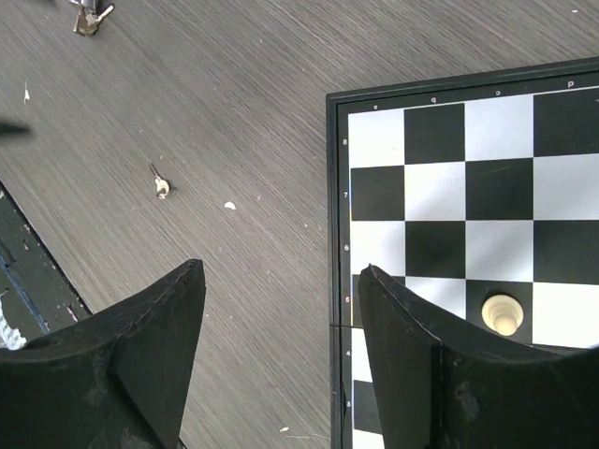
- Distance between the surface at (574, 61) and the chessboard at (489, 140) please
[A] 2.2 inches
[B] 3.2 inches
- [A]
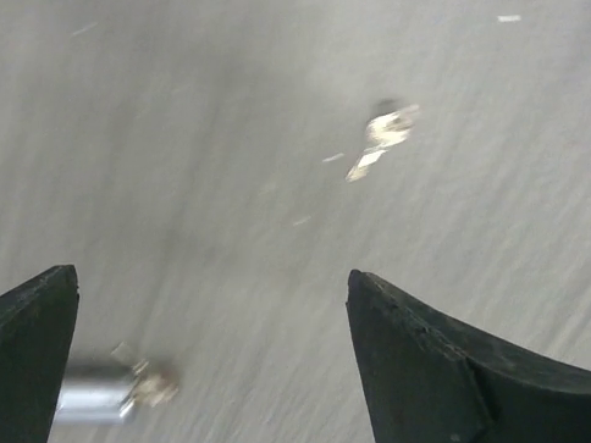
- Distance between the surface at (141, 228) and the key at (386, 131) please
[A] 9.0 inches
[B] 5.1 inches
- [B]
